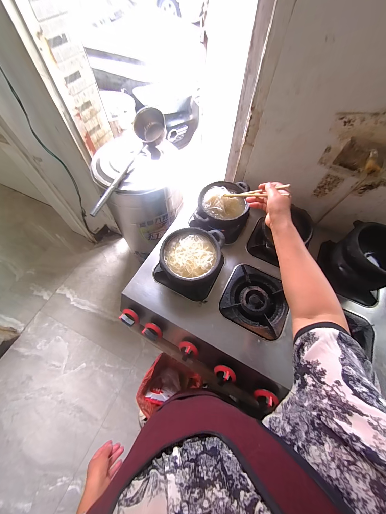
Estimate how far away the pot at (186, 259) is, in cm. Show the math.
Endpoints: (159, 256), (222, 256)
Actual size ≈ 18.7 cm
Size in the image = 222 - 159 = 63 px
Focal length ≈ 190 px
Distance = focal length × actual size / size in the image = 190 × 18.7 / 63 = 56.4 cm
